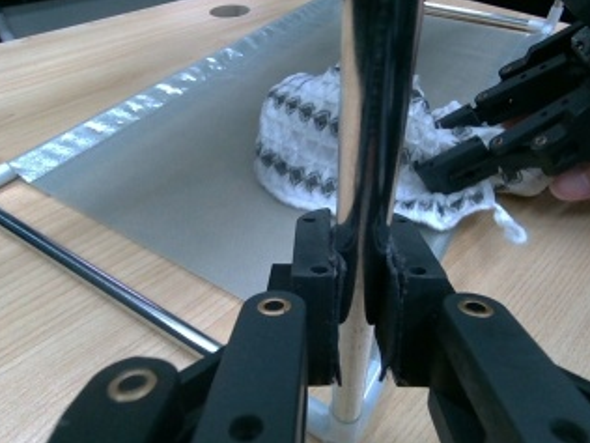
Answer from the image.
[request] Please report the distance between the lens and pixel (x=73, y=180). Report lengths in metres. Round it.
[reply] I'd say 0.27 m.
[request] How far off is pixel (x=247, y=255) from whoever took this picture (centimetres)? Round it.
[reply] Close to 22 cm.
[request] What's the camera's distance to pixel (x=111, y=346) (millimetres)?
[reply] Its depth is about 182 mm.
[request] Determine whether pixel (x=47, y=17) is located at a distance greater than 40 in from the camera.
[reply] yes
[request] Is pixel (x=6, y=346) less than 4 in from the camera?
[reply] no
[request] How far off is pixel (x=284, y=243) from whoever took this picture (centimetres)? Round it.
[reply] About 22 cm.
